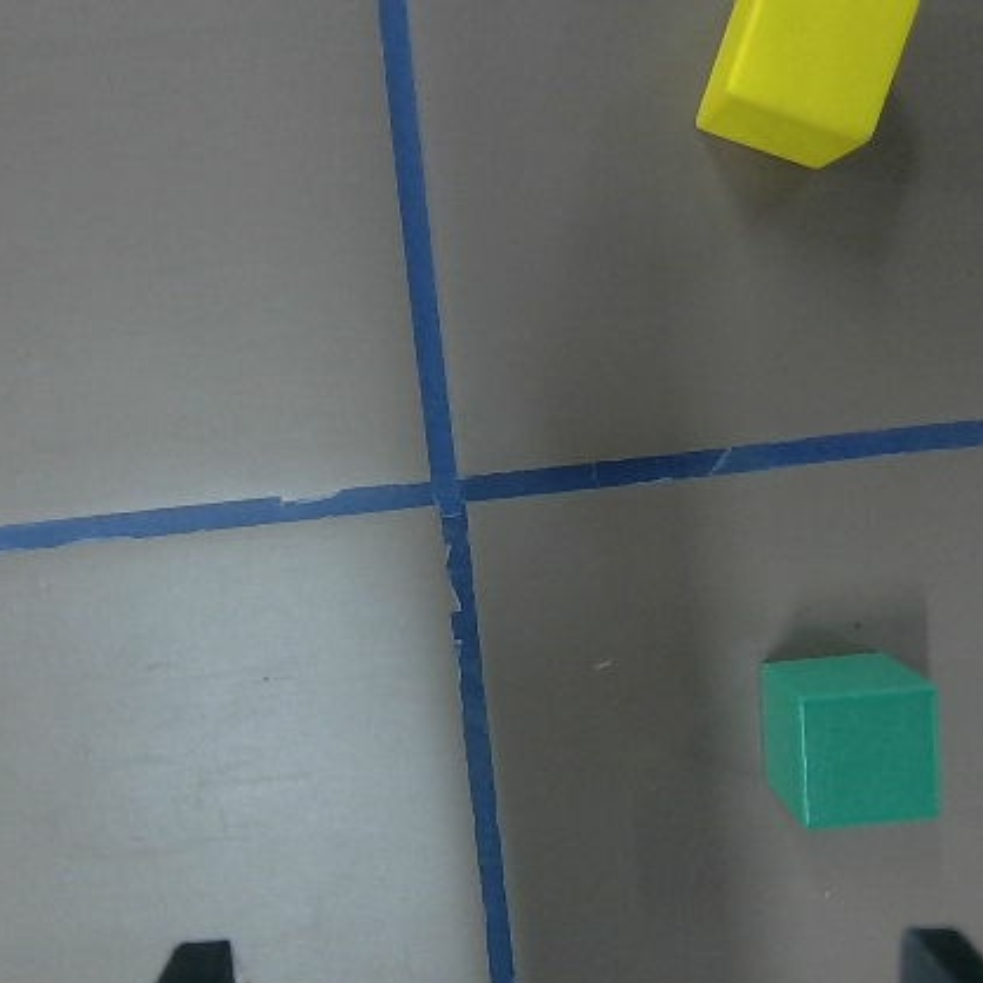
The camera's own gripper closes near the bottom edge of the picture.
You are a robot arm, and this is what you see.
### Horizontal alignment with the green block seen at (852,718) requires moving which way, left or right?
right

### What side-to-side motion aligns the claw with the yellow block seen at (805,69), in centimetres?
9.0 cm to the right

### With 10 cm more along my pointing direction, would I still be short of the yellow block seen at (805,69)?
yes

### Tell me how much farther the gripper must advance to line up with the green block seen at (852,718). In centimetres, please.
21.8 cm

